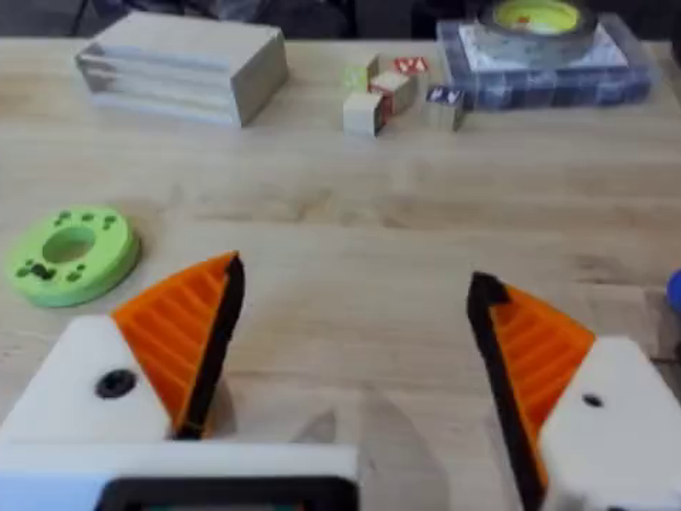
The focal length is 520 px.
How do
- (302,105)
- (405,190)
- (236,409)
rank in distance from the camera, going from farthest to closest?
1. (302,105)
2. (405,190)
3. (236,409)

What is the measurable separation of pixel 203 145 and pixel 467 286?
11.01 inches

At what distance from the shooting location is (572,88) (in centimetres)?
47.1

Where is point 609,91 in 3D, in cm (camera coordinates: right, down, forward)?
(24.8, -15.2, 47.3)

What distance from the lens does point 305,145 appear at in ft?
1.563

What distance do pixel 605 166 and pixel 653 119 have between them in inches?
3.62

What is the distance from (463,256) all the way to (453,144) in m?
0.135

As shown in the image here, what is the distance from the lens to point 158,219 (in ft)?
1.386

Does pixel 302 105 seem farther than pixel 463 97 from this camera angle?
Yes

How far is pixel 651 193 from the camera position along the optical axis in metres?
0.407

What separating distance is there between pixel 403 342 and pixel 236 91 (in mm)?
287

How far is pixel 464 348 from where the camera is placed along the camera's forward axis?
327 millimetres

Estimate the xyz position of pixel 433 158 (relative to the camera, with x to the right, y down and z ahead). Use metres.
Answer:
(0.081, -0.085, 0.452)

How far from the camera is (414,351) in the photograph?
0.328 meters

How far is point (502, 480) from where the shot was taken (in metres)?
0.274

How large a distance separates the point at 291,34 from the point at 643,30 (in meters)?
1.626

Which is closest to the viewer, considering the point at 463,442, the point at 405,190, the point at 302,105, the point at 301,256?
the point at 463,442

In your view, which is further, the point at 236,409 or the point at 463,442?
the point at 236,409

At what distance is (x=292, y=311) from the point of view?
13.93 inches

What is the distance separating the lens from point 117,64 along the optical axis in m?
0.536

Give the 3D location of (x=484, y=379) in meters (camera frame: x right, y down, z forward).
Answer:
(0.087, 0.075, 0.312)

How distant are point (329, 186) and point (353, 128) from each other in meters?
0.078

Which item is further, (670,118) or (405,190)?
(670,118)
